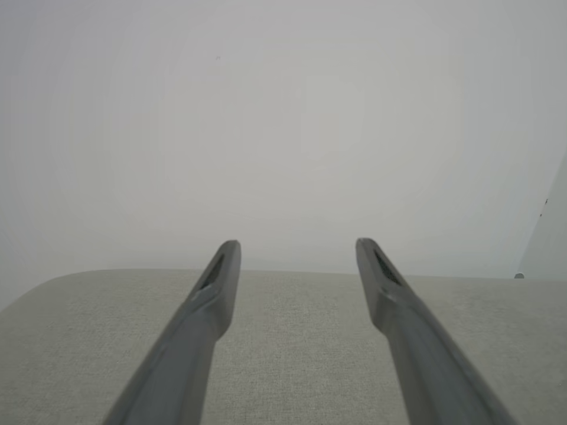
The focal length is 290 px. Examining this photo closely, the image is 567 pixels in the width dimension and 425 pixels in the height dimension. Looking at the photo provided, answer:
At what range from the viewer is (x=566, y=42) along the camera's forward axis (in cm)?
51.2

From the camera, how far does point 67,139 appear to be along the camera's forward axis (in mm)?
529

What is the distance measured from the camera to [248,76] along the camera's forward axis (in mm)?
512

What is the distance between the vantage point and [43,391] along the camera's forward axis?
10.61 inches

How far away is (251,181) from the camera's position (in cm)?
58.3

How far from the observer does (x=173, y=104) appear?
520 mm

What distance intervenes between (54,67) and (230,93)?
29.6cm

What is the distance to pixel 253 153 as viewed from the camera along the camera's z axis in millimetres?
563

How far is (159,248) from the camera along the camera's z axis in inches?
24.33

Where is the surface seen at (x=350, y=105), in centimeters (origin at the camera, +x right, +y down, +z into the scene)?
(13.1, -20.7, 54.4)

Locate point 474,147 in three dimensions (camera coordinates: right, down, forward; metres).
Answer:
(0.417, -0.141, 0.592)

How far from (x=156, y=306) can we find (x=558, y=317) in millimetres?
553

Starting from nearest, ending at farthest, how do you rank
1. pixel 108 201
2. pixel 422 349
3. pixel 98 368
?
pixel 422 349, pixel 98 368, pixel 108 201

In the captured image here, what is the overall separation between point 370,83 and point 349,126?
0.087m

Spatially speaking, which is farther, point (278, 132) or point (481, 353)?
point (278, 132)

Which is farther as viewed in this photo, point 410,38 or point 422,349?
point 410,38

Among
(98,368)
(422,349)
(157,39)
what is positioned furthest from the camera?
(157,39)

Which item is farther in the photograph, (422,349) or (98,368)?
(98,368)

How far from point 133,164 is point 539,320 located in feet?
2.300

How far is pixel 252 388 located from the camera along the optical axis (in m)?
0.276

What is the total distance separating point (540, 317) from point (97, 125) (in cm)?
77.0

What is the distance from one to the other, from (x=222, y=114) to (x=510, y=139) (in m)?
0.615

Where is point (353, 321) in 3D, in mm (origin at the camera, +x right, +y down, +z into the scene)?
(87, 135, 355)
